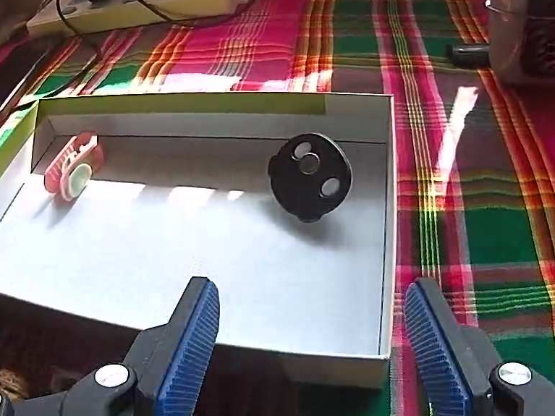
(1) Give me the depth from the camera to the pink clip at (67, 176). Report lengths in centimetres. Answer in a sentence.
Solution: Seen from the camera, the pink clip at (67, 176) lies at a depth of 24.0 cm.
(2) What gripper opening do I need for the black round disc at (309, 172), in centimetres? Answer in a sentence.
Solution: Edge to edge, the black round disc at (309, 172) spans 4.1 cm.
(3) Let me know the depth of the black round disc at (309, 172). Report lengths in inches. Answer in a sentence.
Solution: The black round disc at (309, 172) sits 8.6 in from the camera.
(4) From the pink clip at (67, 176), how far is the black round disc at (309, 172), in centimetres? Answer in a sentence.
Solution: The distance separating the pink clip at (67, 176) and the black round disc at (309, 172) is roughly 14.6 cm.
